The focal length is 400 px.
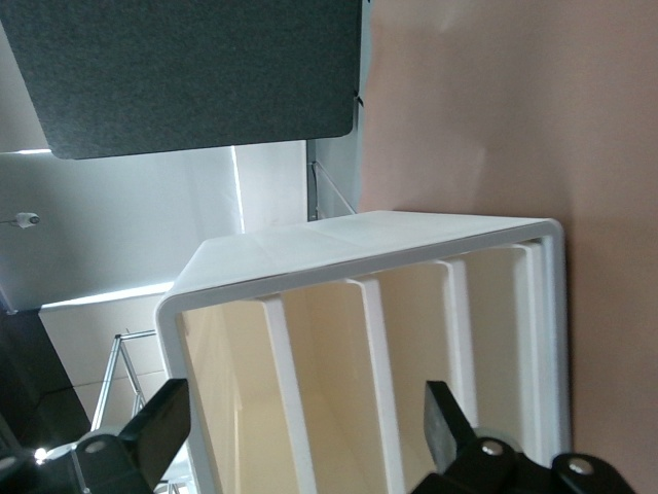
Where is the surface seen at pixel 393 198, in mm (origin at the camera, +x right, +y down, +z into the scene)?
(94, -82, 614)

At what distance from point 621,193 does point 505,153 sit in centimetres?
11.8

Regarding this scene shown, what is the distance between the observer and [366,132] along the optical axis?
683 mm

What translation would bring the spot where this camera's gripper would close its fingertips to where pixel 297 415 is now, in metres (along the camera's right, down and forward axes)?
(-0.013, 0.049, 0.104)

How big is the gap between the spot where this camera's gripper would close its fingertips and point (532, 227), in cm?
21.7

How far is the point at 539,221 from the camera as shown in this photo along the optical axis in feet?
0.96

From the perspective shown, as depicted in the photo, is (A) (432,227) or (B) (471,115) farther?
(B) (471,115)

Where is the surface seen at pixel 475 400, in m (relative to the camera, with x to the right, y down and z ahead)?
(0.111, 0.116, 0.307)

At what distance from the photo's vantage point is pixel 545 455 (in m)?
0.33

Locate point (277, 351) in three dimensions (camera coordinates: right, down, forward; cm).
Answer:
(-3.6, 6.5, 25.9)

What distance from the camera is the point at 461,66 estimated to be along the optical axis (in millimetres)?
402

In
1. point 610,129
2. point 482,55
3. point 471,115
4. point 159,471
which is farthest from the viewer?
point 471,115

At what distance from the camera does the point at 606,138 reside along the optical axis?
0.859 feet

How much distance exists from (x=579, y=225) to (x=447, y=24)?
0.26m

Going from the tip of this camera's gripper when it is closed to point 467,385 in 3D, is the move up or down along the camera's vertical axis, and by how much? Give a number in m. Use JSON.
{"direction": "down", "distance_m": 0.041}

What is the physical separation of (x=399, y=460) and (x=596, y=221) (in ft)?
0.73

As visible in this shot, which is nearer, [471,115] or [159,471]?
[159,471]

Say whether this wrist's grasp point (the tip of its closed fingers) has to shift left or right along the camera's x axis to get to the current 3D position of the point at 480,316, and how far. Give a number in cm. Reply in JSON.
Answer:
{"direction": "right", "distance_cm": 13.4}

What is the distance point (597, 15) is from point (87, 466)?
349 mm

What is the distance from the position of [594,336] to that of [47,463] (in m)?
0.33

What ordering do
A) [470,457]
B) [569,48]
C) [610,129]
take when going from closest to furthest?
1. [470,457]
2. [610,129]
3. [569,48]

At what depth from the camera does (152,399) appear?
13.2 centimetres

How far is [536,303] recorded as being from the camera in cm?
31.0

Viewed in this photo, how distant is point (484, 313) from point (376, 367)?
4.47 inches

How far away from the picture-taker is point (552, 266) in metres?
0.30

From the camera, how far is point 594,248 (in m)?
0.28
